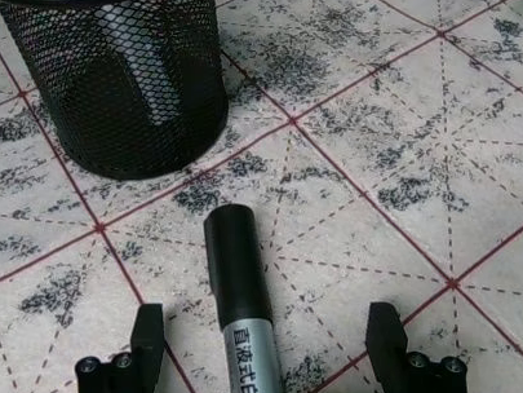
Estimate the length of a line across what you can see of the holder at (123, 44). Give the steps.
True span ≈ 7.5 cm
Edges: (9, 30), (216, 20)
Apparent span = √((216 − 9)² + (30 − 20)²) = 207 px
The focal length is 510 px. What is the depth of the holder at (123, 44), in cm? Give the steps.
Distance from the camera = focal length × true span ÷ apparent span = 510 × 7.5 ÷ 207 = 18.5 cm
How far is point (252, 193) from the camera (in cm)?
21.9
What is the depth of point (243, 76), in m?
0.26
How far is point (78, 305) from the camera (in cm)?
19.0
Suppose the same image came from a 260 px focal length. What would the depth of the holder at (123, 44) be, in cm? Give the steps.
Distance from the camera = focal length × true span ÷ apparent span = 260 × 7.5 ÷ 207 = 9.4 cm
